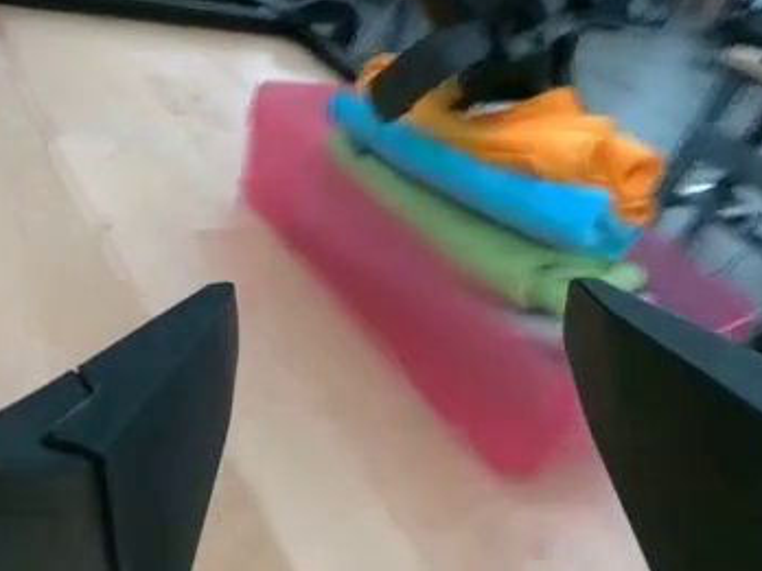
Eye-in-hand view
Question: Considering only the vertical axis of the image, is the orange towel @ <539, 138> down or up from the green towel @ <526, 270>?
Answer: up

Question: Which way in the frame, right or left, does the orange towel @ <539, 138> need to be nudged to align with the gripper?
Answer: left

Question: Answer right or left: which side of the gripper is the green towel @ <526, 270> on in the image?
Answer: right

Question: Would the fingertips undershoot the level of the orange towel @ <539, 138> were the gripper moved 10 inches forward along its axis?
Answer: no

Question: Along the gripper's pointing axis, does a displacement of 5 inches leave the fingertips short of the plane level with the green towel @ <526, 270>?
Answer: yes

